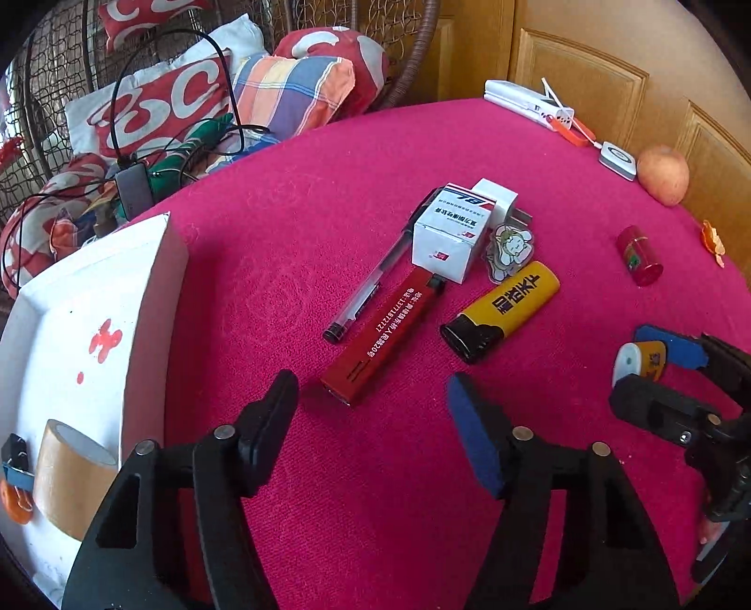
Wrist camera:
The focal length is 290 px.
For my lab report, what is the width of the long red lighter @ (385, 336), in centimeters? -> Approximately 2cm
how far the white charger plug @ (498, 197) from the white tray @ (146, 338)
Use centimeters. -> Approximately 21cm
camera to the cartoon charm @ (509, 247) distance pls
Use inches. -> Approximately 6in
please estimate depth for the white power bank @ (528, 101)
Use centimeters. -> Approximately 31cm
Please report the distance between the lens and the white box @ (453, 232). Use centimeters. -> Approximately 13cm
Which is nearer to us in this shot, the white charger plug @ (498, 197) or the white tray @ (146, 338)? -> The white tray
